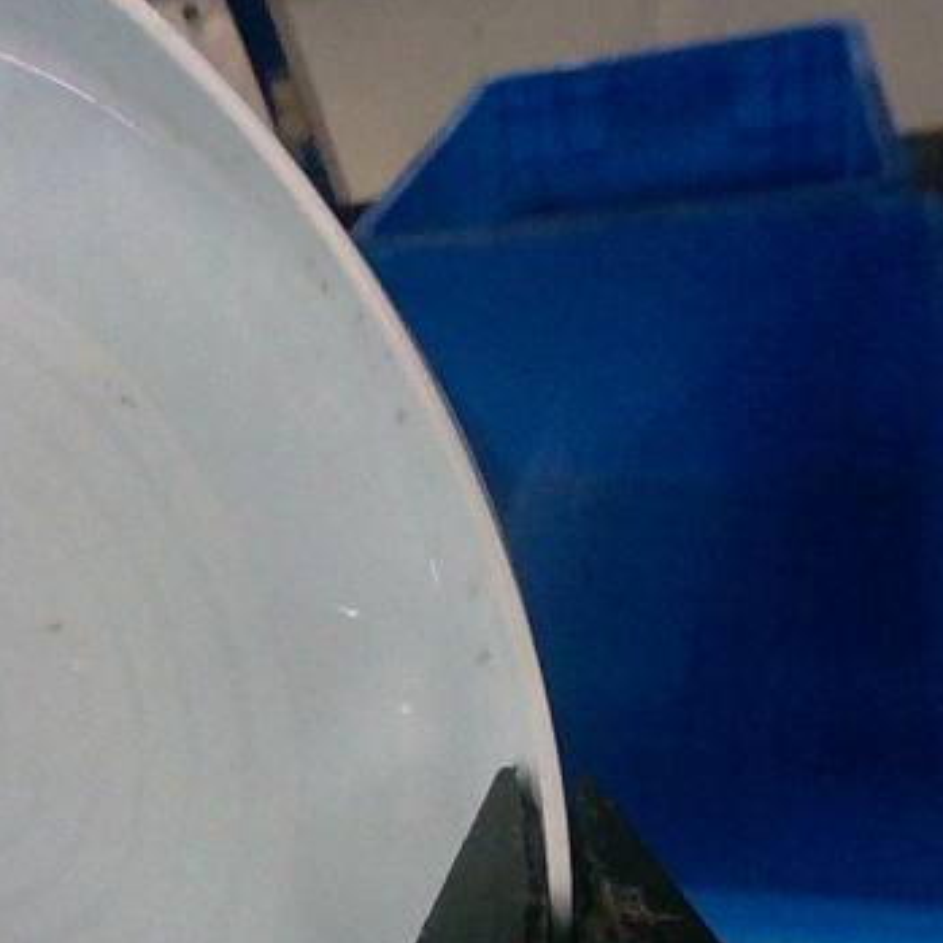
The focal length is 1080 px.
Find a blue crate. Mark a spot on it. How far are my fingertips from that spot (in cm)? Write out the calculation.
Where the fingertips would meet: at (533, 811), depth ≈ 10.1 cm
Blue crate: at (703, 120), depth ≈ 96.1 cm
Ahead = object depth − fingertip depth = 96.1 − 10.1 = 86.0 cm
Right of the fingertips ≈ 23.0 cm
Down from the fingertips ≈ -42.4 cm
Straight-line distance = √(ahead² + right² + down²) = √(86.0² + 23.0² + (-42.4)²) = 98.6 cm
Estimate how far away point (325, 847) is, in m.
0.113
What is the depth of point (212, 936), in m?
0.122
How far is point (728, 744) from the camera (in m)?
0.521
